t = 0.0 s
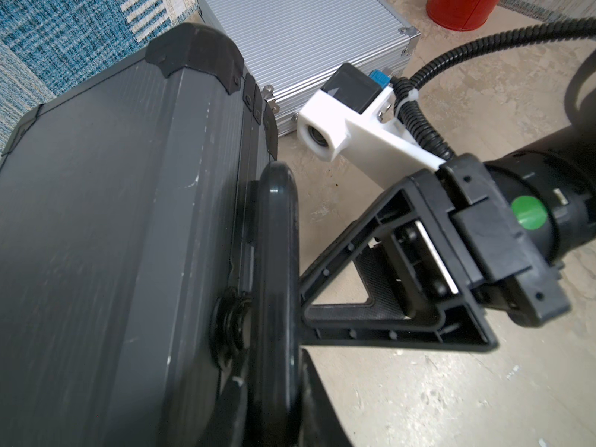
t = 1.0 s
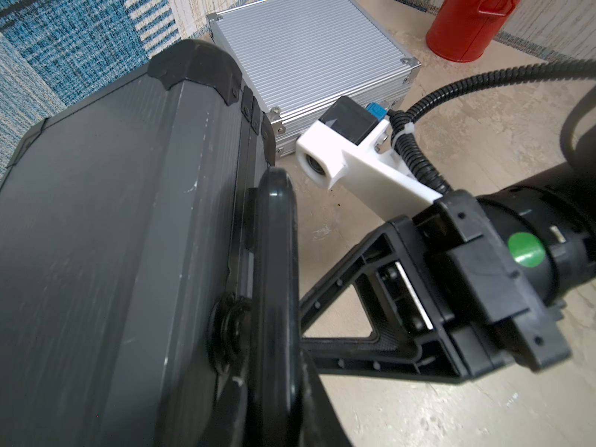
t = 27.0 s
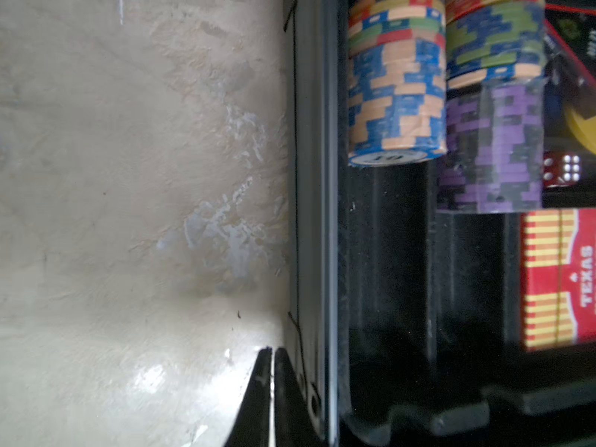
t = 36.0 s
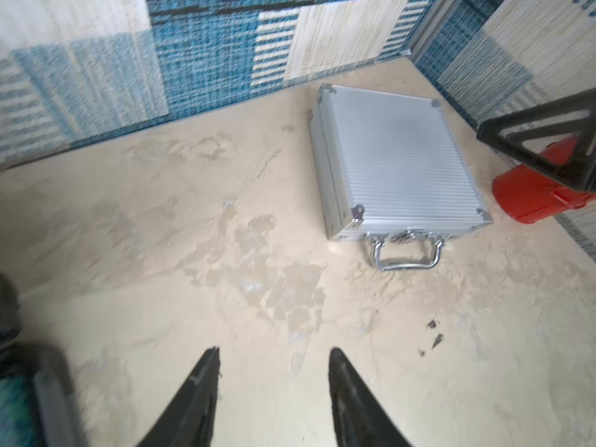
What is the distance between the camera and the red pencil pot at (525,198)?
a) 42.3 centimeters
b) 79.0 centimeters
a) 42.3 centimeters
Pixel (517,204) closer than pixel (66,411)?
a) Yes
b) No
b) No
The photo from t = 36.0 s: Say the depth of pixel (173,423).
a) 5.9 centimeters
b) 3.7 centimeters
a) 5.9 centimeters
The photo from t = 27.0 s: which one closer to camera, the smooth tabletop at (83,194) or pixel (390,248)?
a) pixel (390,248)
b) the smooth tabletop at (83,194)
b) the smooth tabletop at (83,194)
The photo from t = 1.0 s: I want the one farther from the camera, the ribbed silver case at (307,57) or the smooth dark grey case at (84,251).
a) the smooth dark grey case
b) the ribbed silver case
b) the ribbed silver case
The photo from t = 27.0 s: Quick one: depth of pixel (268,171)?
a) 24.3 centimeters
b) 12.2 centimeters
b) 12.2 centimeters
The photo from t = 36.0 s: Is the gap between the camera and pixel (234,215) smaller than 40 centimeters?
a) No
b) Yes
b) Yes
